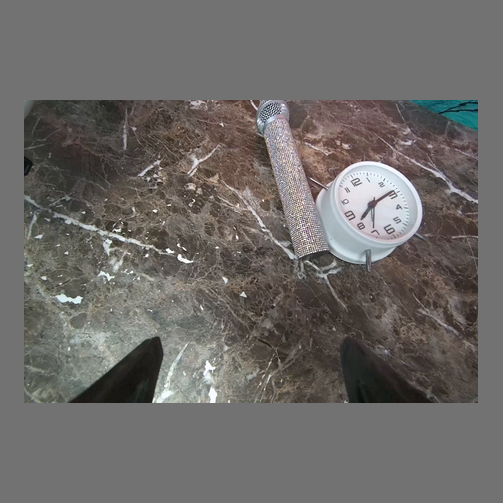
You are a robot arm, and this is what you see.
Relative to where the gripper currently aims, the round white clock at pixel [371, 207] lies 14.5cm right and 2.6cm up.
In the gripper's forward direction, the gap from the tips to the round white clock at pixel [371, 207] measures 14.9cm.
